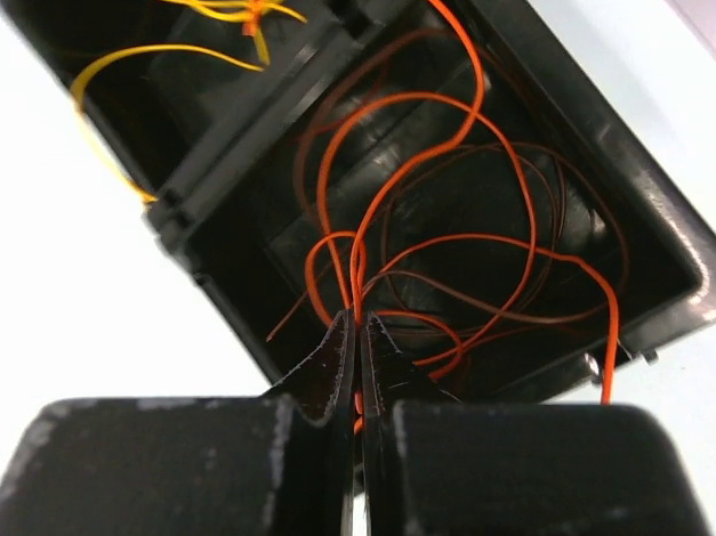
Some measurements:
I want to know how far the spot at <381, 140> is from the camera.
200 mm.
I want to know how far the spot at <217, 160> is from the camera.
151 mm.
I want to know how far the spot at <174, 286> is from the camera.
275 mm.
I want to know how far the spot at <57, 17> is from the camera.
202 mm.
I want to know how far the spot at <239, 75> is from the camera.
223 mm.
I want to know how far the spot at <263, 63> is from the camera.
216 mm.
